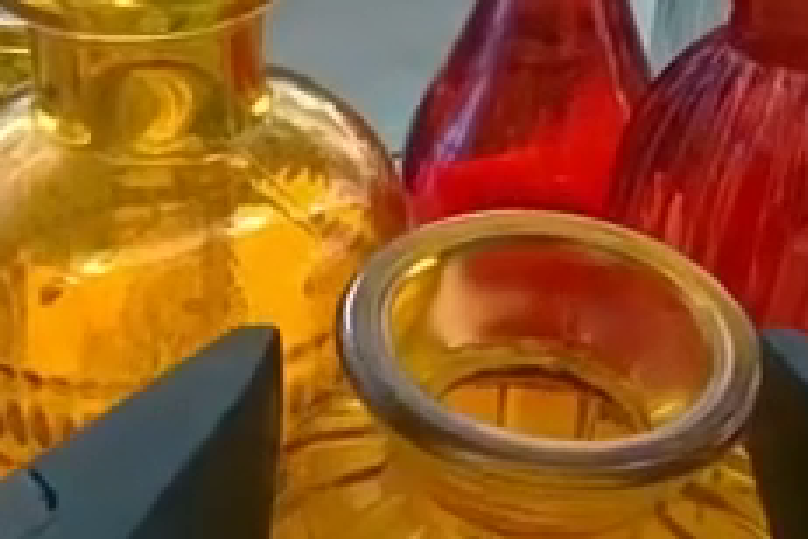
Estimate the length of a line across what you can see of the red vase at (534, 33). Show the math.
True size: about 4.0 cm
Edge pixels: (466, 18), (640, 58)
Size in pixels = sqrt((640 - 466)^2 + (58 - 18)^2) = 179 px
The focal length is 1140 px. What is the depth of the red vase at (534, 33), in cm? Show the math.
Depth = focal length * true size / size in pixels = 1140 * 4.0 / 179 = 25.5 cm
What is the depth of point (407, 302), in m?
0.107
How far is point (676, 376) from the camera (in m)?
0.105
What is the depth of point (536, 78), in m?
0.249
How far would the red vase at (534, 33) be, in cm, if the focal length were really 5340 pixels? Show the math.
Depth = focal length * true size / size in pixels = 5340 * 4.0 / 179 = 119.3 cm
